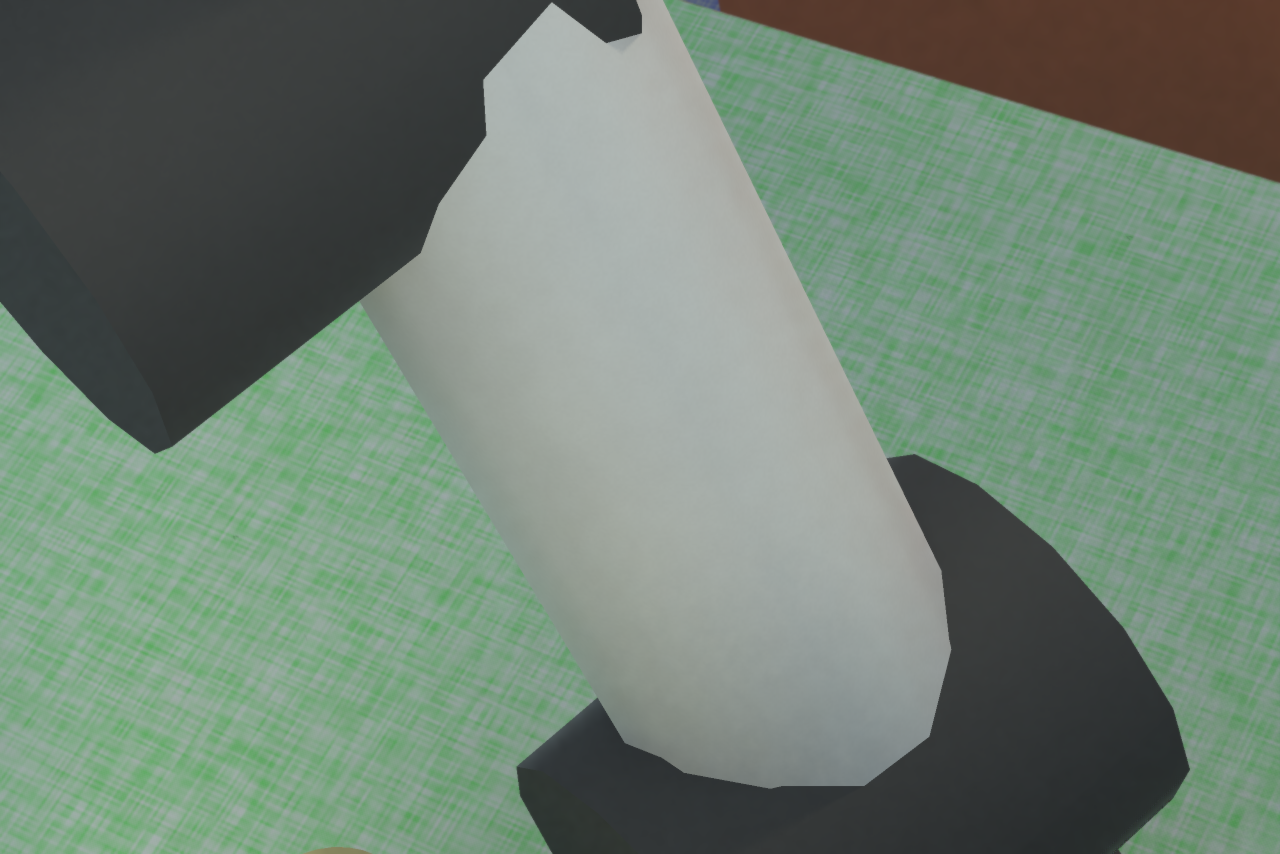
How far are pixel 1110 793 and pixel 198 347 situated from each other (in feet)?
0.703

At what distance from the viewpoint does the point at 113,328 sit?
426mm

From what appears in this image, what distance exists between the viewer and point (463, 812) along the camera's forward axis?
2.405 ft

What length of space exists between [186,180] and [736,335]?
0.106 meters

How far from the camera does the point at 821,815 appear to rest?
536 mm

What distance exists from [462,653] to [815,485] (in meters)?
0.264

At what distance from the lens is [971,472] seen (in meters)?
0.765

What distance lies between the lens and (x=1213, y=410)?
0.764 meters

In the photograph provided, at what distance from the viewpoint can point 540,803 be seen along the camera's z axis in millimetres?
580

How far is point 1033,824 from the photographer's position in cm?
55.0

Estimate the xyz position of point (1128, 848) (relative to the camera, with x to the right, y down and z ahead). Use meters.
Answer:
(0.117, 0.101, 0.700)

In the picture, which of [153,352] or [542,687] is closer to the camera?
[153,352]

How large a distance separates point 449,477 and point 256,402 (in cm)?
6.3

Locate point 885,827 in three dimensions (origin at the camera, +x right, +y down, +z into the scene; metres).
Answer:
(0.045, 0.073, 0.537)

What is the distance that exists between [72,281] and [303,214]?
36 millimetres

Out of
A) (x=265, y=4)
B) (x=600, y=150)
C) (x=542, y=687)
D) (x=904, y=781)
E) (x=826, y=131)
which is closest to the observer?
(x=265, y=4)

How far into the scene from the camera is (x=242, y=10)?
0.426 metres

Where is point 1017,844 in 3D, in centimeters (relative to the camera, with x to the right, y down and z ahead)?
(7.1, 7.8, 54.9)

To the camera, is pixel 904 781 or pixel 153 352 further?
pixel 904 781

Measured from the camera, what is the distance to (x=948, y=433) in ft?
2.535

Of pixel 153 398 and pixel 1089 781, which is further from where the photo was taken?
pixel 1089 781

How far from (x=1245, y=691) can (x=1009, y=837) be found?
188mm

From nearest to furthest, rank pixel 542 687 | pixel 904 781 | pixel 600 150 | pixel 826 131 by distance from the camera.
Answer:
pixel 600 150 < pixel 904 781 < pixel 542 687 < pixel 826 131
